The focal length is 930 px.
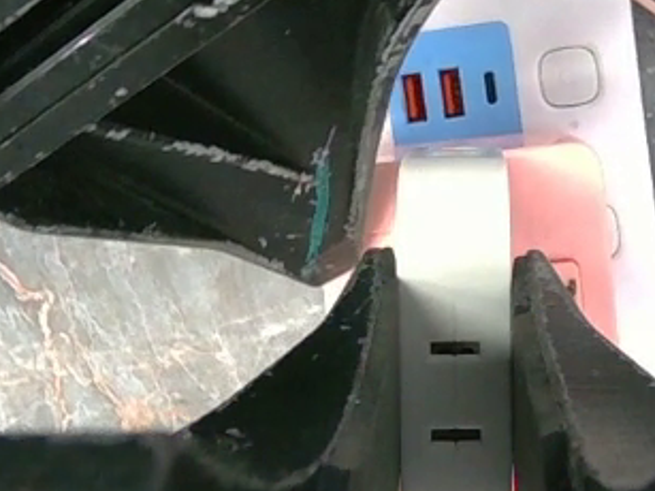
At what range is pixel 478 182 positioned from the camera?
0.427ft

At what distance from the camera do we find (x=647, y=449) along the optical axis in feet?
0.236

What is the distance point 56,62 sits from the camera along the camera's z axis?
11.0 centimetres

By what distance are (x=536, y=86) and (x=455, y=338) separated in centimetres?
12.5

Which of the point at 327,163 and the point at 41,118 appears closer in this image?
the point at 41,118

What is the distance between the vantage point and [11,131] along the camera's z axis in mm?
117

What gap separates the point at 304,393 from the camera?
0.091 metres

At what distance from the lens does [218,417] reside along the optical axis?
8.9 centimetres

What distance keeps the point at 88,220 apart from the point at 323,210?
3.9 centimetres

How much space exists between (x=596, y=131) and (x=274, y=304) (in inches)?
4.36

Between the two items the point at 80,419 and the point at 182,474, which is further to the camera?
the point at 80,419

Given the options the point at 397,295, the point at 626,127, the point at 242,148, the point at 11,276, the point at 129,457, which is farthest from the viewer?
the point at 11,276

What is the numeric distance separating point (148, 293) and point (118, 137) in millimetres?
158

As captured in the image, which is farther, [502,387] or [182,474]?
[502,387]

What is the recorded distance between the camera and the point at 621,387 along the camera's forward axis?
8.8 cm

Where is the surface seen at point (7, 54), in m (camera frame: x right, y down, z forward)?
(-0.038, -0.023, 0.116)

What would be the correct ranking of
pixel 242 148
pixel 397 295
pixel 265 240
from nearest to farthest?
pixel 397 295 < pixel 242 148 < pixel 265 240

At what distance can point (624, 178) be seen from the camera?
23.5 centimetres

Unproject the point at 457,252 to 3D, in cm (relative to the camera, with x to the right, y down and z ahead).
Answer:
(1.9, 0.1, 13.0)

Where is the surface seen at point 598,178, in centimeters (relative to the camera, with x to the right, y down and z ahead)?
(5.5, -1.4, 18.2)

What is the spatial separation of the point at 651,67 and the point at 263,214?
14.9 centimetres

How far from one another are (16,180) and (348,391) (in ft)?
0.219

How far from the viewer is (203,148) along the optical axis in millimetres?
143
